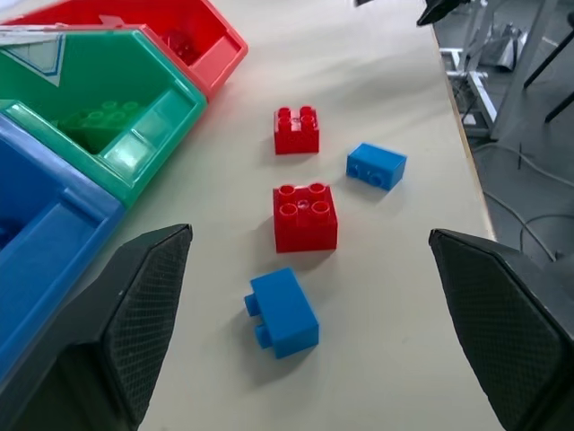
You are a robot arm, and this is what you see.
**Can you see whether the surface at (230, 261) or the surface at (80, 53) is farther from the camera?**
The surface at (80, 53)

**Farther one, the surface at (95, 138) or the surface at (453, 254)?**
The surface at (95, 138)

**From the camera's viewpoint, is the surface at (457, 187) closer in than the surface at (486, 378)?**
No

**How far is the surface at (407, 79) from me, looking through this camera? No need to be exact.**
0.35 meters

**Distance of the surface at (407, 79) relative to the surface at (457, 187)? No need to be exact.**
0.17 meters

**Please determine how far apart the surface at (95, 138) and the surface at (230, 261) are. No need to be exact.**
0.13 meters

